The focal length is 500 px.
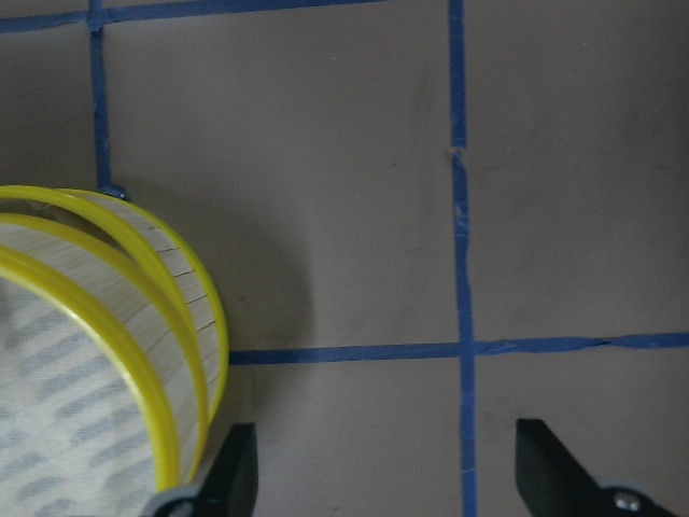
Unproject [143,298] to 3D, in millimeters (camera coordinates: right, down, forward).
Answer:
(-105, 21, 259)

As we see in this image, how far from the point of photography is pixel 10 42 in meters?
0.344

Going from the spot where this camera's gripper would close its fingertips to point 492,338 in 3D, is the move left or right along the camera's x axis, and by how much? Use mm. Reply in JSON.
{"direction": "right", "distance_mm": 86}

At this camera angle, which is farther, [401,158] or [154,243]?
[401,158]

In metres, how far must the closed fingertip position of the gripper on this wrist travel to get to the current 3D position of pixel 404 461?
0.206

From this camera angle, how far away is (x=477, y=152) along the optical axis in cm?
33.2

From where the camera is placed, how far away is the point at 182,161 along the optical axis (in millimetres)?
343

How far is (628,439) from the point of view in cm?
33.6

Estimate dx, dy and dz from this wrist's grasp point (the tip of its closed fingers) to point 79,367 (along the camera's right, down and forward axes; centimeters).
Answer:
(-15.2, 0.0, 10.2)

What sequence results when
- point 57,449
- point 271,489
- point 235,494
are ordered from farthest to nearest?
point 271,489
point 57,449
point 235,494

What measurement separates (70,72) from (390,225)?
0.243 m

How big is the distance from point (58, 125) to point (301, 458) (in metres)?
0.287

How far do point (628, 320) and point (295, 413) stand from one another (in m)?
0.233

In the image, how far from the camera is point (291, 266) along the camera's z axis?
343mm

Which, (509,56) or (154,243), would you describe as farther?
(509,56)

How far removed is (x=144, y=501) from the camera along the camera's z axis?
0.901ft

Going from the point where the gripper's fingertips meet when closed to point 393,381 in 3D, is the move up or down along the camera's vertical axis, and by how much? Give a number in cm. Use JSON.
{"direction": "down", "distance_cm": 2.7}

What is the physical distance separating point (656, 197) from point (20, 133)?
0.433 meters

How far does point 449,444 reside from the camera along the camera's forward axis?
344 mm

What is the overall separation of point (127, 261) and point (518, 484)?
22.0cm

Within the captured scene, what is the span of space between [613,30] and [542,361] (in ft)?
0.724

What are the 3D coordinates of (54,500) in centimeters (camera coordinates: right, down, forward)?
(-16.4, 13.5, 27.8)

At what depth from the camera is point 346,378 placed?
0.346 meters

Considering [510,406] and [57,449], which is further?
[510,406]

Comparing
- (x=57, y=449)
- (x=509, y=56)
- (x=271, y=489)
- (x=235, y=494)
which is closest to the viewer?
(x=235, y=494)

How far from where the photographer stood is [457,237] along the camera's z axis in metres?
0.336

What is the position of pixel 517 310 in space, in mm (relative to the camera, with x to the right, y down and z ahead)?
(114, 35, 336)
